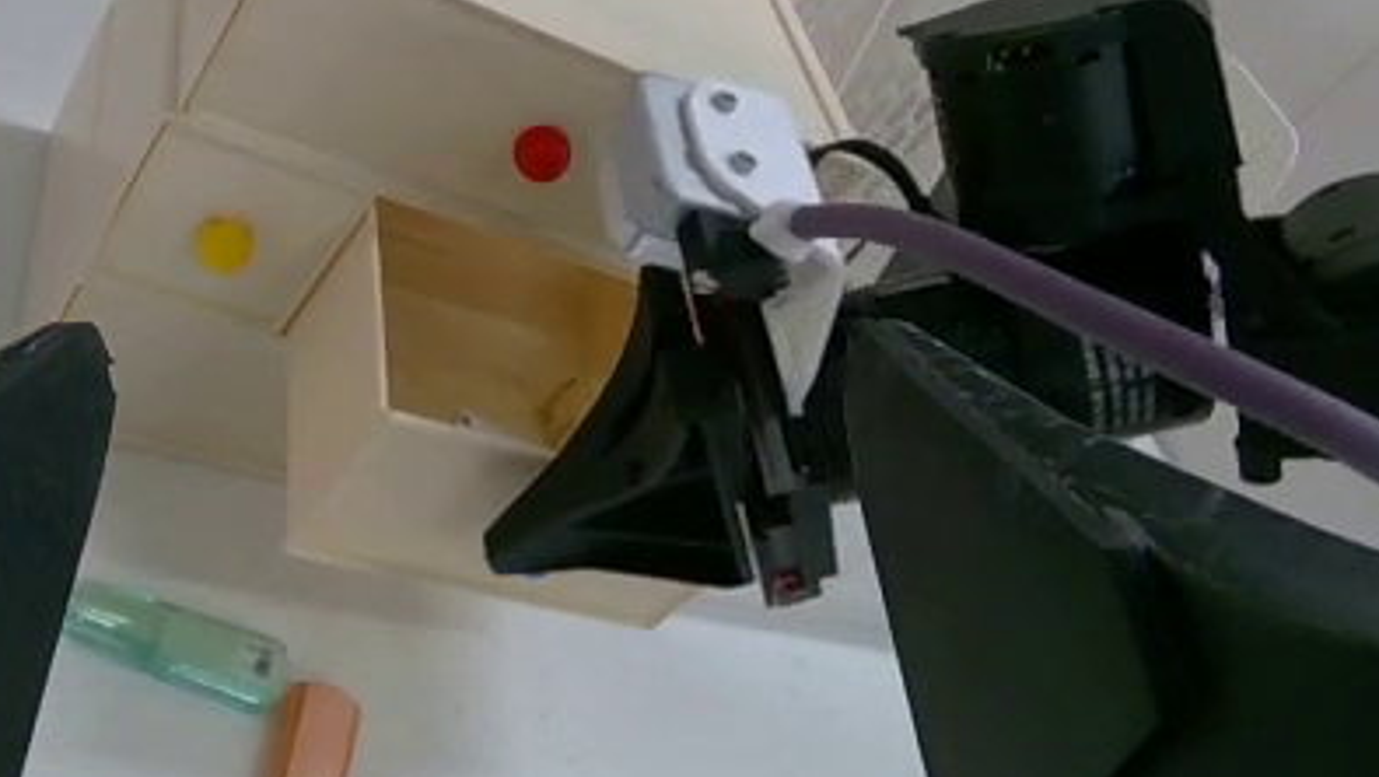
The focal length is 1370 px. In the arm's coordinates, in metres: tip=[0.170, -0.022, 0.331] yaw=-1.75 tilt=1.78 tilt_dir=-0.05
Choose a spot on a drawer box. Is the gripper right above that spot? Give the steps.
Drawer box: pixel (453, 348)
Spot straight below the gripper: below the image
Gap right in the image ≈ 0.119 m
Gap up in the image ≈ 0.285 m
Image right, in the arm's axes = (cos(yaw), sin(yaw)) = (cos(-1.75), sin(-1.75)) = (-0.178, -0.984)
Image up, in the arm's axes = (-sin(yaw), cos(yaw)) = (0.984, -0.178)
Move = gap right × image right + gap up × image up = 0.119 × (-0.178, -0.984) + 0.285 × (0.984, -0.178) = (0.259, -0.168) m
New position = tip + move = (0.170, -0.022) + (0.259, -0.168) = (0.429, -0.190) m
Distance to move = √(0.259² + (-0.168)²) = 0.309 m
Lined up (within 0.02 m)? 0.309 ≥ 0.02, so no
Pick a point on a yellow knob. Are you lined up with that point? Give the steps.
Yellow knob: pixel (225, 236)
Spot straight below the gripper: below the image
Gap right in the image ≈ 0.015 m
Gap up in the image ≈ 0.250 m
Image right, in the arm's axes = (cos(yaw), sin(yaw)) = (cos(-1.75), sin(-1.75)) = (-0.178, -0.984)
Image up, in the arm's axes = (-sin(yaw), cos(yaw)) = (0.984, -0.178)
Move = gap right × image right + gap up × image up = 0.015 × (-0.178, -0.984) + 0.250 × (0.984, -0.178) = (0.243, -0.059) m
New position = tip + move = (0.170, -0.022) + (0.243, -0.059) = (0.413, -0.081) m
Distance to move = √(0.243² + (-0.059)²) = 0.250 m
Lined up (within 0.02 m)? 0.250 ≥ 0.02, so no
